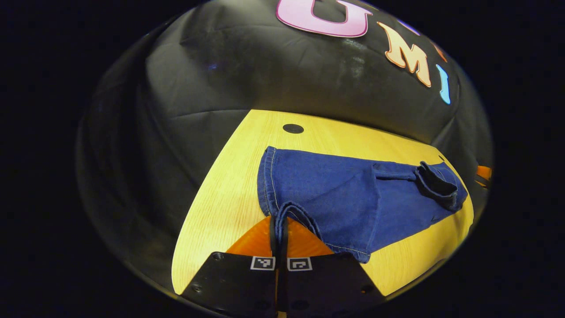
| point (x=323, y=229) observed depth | 141 millimeters. |
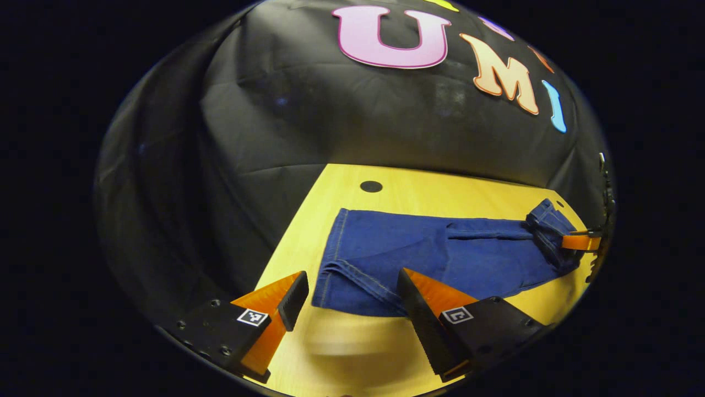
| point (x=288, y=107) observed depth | 409 millimeters. |
